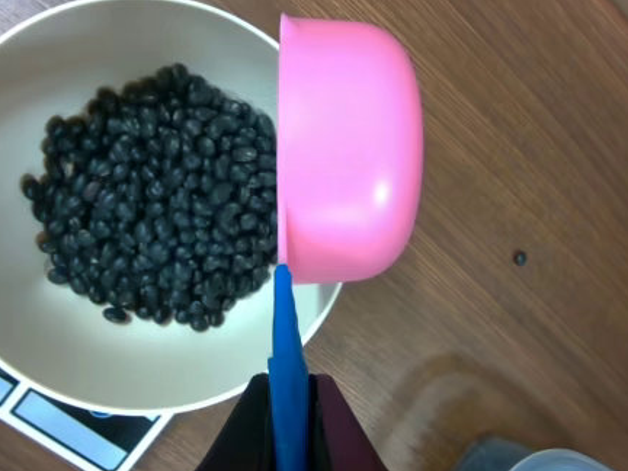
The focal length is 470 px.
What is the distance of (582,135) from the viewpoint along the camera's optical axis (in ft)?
1.178

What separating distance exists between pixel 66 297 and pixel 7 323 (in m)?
0.039

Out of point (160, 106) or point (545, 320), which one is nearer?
point (160, 106)

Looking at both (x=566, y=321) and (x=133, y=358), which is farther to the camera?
(x=566, y=321)

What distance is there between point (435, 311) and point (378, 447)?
101 mm

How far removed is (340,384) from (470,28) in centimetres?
26.2

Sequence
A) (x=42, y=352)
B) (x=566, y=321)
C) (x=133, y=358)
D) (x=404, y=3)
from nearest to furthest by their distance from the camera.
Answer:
1. (x=42, y=352)
2. (x=133, y=358)
3. (x=404, y=3)
4. (x=566, y=321)

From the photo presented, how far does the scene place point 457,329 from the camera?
0.340 m

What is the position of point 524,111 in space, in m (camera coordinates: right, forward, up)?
(0.152, 0.345, 0.090)

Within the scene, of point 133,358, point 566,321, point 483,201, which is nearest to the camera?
point 133,358

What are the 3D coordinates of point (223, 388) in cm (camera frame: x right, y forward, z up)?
(-3.9, 20.0, -6.5)

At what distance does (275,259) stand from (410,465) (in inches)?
7.67

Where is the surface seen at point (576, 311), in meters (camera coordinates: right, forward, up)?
(0.199, 0.366, -0.058)

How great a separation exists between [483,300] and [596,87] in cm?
18.4

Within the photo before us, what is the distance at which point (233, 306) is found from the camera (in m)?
0.250

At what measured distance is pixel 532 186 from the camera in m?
0.350

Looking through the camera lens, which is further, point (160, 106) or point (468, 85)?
point (468, 85)

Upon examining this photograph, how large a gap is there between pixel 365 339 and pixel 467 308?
3.10 inches

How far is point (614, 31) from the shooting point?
362 mm

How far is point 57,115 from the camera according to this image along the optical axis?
219mm

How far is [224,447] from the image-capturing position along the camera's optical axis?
0.065 metres

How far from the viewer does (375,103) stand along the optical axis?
0.118 meters

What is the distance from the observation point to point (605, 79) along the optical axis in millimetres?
362
